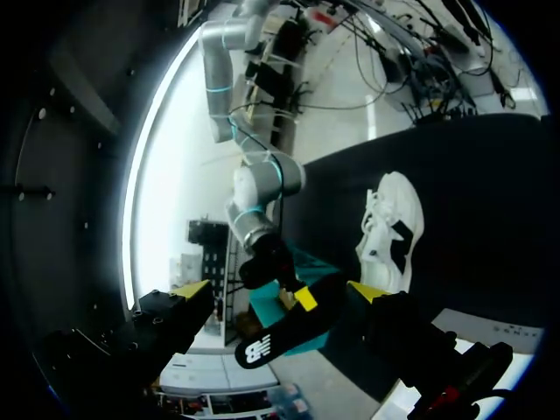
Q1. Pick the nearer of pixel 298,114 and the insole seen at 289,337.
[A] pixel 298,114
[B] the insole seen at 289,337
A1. [B] the insole seen at 289,337

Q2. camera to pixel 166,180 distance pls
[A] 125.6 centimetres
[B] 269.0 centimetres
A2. [B] 269.0 centimetres

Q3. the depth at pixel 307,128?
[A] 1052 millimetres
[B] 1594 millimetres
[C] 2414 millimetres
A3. [C] 2414 millimetres

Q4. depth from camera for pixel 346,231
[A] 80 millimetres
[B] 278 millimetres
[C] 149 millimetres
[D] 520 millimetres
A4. [D] 520 millimetres

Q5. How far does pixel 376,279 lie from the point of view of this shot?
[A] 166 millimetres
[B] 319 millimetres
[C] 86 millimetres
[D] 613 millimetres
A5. [B] 319 millimetres

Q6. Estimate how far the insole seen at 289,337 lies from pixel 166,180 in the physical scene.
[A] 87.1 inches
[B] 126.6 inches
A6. [B] 126.6 inches

